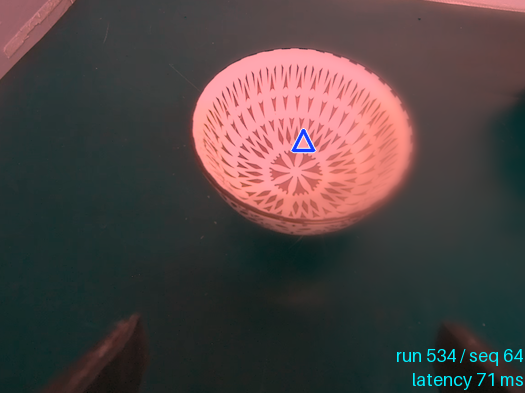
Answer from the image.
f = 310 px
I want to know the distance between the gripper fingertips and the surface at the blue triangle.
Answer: 5.1 inches
